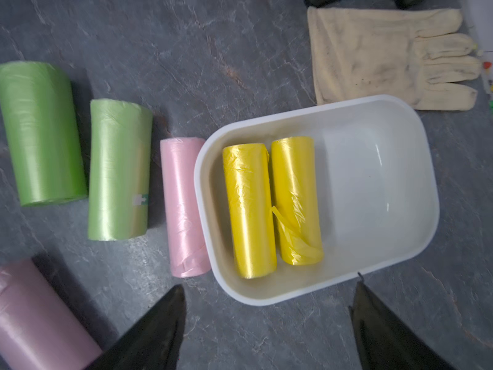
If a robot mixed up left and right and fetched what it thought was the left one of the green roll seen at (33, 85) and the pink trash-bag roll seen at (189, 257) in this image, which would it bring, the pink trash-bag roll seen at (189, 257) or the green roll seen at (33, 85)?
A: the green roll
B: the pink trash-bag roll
B: the pink trash-bag roll
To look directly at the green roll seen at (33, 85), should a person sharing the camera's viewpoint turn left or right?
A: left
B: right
A: left
